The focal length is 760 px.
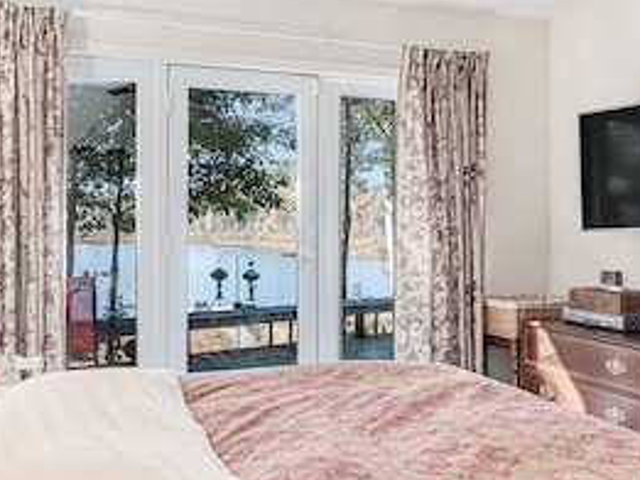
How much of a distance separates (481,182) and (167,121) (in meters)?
1.80

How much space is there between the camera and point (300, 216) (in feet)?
13.9

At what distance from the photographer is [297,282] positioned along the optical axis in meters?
4.26

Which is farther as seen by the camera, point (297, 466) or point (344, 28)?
point (344, 28)

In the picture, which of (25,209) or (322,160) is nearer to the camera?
(25,209)

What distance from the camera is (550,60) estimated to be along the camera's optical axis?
4.73m

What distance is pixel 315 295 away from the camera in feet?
14.0

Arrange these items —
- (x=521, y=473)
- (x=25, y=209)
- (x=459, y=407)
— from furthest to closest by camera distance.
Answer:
(x=25, y=209) → (x=459, y=407) → (x=521, y=473)

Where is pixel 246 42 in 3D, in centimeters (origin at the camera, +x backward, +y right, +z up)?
(-405, -39, 104)

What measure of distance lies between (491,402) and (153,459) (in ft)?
3.17

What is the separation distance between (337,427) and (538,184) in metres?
3.34

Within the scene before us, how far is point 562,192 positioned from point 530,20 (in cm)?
108

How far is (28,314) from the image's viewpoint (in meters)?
3.49

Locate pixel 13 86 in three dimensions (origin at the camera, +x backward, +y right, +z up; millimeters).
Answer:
(-3493, -1401, 699)

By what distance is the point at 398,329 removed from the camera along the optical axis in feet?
14.2

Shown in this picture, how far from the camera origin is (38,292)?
138 inches

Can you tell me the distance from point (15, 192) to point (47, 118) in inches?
14.7

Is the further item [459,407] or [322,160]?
[322,160]

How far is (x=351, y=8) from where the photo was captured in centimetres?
426

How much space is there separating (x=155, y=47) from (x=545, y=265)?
264cm

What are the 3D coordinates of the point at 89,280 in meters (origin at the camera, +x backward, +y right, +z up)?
(-3.83, -1.16, -0.21)

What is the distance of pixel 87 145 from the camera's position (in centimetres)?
383

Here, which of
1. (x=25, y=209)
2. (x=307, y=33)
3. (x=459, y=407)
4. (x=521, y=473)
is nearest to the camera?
(x=521, y=473)
